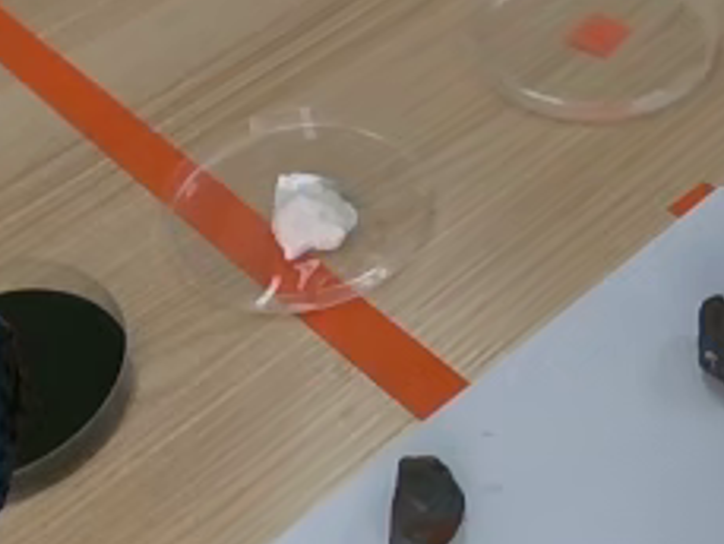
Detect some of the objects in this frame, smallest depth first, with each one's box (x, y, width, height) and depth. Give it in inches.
- white crumpled piece: [272, 174, 85, 89], 16.0 in
- clear petri dish: [168, 111, 265, 202], 16.9 in

